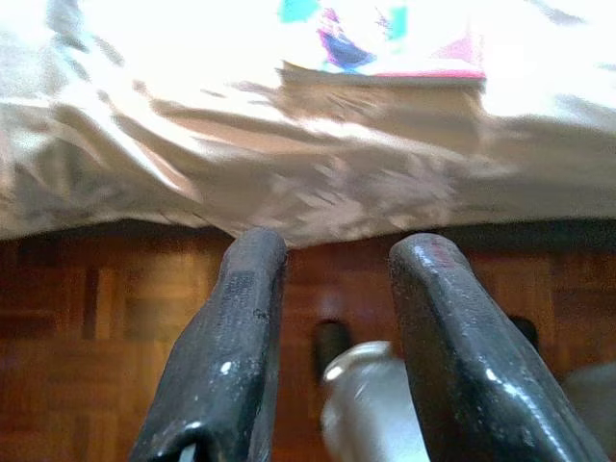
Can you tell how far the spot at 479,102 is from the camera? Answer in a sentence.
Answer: The depth of the spot at 479,102 is 228 millimetres.
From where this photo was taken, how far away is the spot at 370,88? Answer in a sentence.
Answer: The spot at 370,88 sits 223 millimetres from the camera.
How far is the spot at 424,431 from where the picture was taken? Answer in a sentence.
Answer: Seen from the camera, the spot at 424,431 lies at a depth of 78 millimetres.
